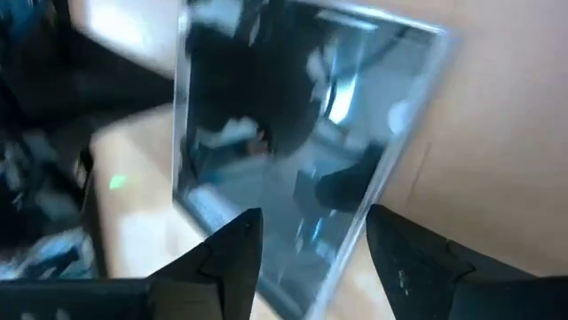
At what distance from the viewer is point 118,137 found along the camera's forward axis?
24.9 cm

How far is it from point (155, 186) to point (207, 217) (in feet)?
0.242

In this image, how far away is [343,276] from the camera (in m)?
0.106

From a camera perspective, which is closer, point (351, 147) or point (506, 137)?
point (506, 137)

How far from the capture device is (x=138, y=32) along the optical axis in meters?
0.172

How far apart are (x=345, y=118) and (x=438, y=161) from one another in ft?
0.095

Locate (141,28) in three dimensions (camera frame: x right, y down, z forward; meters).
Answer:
(-0.085, -0.079, 0.167)

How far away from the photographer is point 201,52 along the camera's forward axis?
129mm

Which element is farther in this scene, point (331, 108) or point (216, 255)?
point (331, 108)

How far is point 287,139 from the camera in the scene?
0.351 ft

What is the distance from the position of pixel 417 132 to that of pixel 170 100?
0.392 ft

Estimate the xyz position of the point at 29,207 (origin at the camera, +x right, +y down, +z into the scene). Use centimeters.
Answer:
(-14.1, 2.4, 15.7)

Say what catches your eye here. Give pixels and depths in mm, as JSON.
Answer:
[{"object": "case", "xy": [330, 284], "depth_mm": 111}]

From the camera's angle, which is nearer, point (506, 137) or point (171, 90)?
point (506, 137)

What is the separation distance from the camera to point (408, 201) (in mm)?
82

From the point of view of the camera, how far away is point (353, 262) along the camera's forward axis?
101 millimetres

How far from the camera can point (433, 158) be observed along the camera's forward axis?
74mm

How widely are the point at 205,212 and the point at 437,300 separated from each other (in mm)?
128
